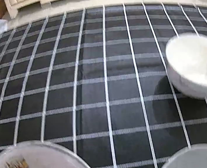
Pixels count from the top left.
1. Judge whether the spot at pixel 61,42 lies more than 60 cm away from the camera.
Nope.
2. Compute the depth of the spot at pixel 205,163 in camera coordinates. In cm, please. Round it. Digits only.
16
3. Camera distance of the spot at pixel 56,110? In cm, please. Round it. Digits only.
27
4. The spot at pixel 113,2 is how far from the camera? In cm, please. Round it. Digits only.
136
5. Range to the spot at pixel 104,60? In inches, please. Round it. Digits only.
13
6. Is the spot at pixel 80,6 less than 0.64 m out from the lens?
Nope.
